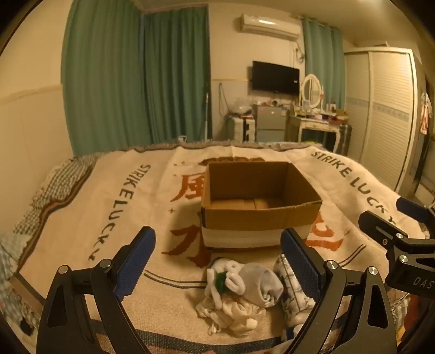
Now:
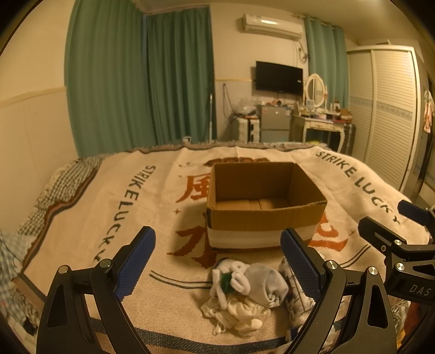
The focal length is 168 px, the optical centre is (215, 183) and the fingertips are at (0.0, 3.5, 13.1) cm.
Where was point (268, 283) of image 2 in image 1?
[263, 282]
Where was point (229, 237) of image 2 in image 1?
[224, 237]
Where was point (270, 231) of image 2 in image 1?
[265, 230]
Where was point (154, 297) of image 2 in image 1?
[149, 297]
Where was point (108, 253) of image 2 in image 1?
[104, 253]
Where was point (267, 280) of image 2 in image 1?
[262, 279]
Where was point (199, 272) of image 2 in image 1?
[194, 272]
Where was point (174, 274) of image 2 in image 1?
[169, 274]
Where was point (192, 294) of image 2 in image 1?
[187, 294]
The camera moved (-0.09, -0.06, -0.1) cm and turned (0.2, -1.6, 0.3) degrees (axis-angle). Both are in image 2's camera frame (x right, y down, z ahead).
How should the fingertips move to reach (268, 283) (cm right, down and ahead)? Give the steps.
In image 1: (263, 282)
Lens distortion: too large to triangulate
Depth by eye: about 18.7 cm
Right of the camera: about 7.0 cm
Down from the camera: about 13.3 cm
Offset = (right, down, depth) - fingertips = (7.0, 13.3, 18.7) - (0.0, 3.5, 13.1) = (7.0, 9.8, 5.6) cm
Would closing now pinch that exact spot? no
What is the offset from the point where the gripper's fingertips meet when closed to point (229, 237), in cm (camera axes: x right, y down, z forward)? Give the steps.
In image 1: (224, 237)
Lens distortion: small
Corrected for the turn = (224, 237) rotated by (-0.2, 1.6, -0.3) degrees = (229, 238)
Parallax in y = 238 - 237 = 1 px, too small to triangulate
Depth by eye: about 27.3 cm
Right of the camera: about 2.4 cm
Down from the camera: about 9.2 cm
Offset = (right, down, depth) - fingertips = (2.4, 9.2, 27.3) - (0.0, 3.5, 13.1) = (2.4, 5.7, 14.2) cm
Would closing now pinch that exact spot? no
